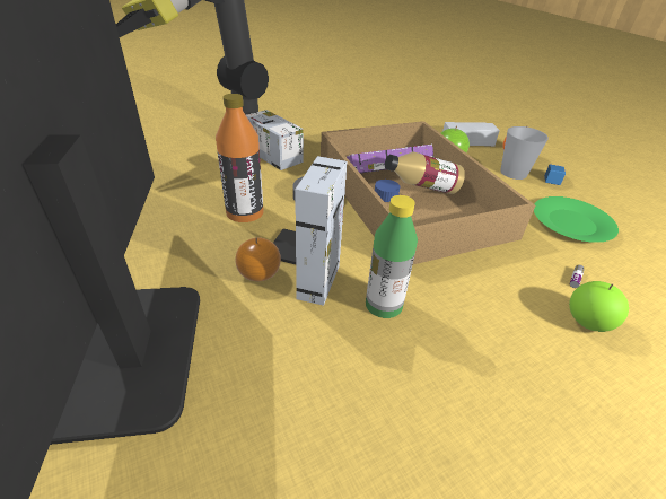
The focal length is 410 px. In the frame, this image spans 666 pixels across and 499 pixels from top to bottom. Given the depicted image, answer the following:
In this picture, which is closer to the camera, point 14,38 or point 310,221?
point 14,38

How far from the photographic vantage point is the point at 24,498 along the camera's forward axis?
314 millimetres

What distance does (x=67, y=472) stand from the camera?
419 mm

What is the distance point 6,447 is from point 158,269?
376 mm

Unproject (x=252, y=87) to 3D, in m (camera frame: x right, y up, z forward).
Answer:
(-0.185, 0.373, 0.963)

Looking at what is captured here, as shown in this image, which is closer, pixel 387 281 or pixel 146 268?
pixel 387 281

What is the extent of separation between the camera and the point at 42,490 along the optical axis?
1.331 feet

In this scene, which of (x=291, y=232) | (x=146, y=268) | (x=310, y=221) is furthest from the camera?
(x=291, y=232)

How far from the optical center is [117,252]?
0.449 meters

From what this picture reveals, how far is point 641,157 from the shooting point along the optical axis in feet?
3.501

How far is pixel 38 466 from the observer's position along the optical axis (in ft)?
1.097

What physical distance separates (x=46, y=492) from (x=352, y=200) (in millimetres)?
609

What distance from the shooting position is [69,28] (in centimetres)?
42.4

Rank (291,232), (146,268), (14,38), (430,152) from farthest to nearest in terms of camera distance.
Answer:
(430,152), (291,232), (146,268), (14,38)

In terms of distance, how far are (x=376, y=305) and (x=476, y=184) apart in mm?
401

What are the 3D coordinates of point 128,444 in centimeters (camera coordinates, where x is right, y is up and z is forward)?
(-21.6, -20.6, 44.3)

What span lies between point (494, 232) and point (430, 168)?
176 millimetres

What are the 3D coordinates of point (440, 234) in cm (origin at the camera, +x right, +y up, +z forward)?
(17.5, 2.5, 66.8)

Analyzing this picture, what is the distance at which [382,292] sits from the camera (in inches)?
22.28

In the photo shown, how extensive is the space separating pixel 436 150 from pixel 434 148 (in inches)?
0.40

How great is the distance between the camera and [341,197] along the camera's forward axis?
0.572m

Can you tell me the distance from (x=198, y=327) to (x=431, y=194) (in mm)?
537
